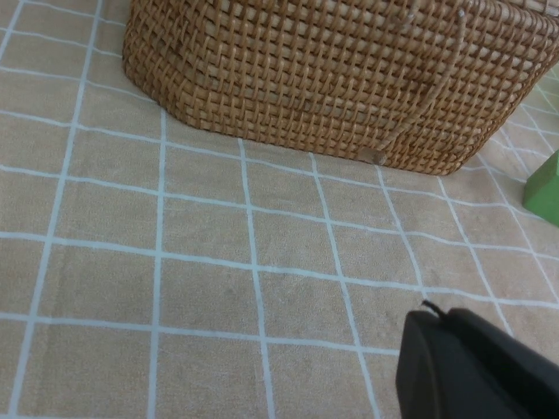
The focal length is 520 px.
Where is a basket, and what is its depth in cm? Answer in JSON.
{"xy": [323, 75], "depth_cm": 28.2}
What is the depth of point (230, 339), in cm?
22.8
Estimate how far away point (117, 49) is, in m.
0.36
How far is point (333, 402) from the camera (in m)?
0.22
